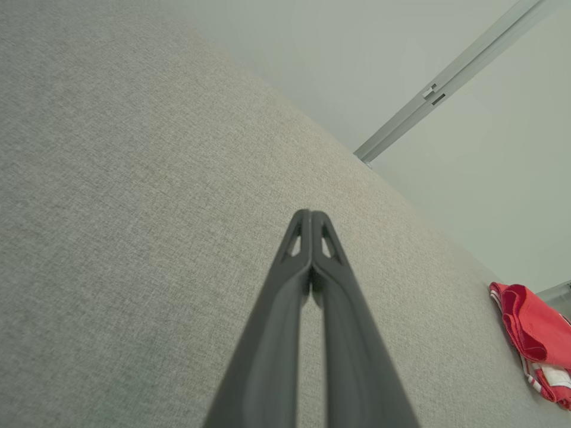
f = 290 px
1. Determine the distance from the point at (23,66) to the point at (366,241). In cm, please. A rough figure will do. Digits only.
31
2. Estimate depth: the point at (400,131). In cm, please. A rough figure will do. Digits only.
71
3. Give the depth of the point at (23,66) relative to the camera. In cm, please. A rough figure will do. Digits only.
18
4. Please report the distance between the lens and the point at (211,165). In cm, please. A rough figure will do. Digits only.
23
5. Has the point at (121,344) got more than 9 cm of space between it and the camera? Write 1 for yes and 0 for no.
1
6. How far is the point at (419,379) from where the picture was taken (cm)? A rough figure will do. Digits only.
24
